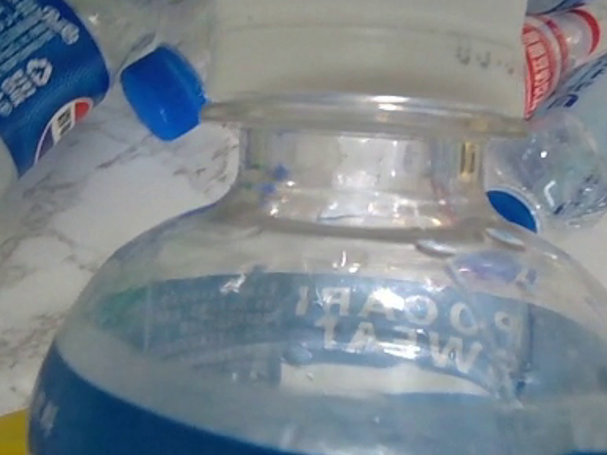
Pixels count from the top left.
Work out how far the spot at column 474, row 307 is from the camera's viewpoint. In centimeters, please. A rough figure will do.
7 centimeters or so.

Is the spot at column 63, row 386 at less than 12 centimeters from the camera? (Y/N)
Y.

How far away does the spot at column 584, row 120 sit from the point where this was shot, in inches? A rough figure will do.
Its depth is about 11 inches.

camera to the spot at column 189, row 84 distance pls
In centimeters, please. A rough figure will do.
It's about 21 centimeters away.

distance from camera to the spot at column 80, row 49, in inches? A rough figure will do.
Its depth is about 7 inches.

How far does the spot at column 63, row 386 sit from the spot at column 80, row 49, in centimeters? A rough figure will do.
~14 centimeters

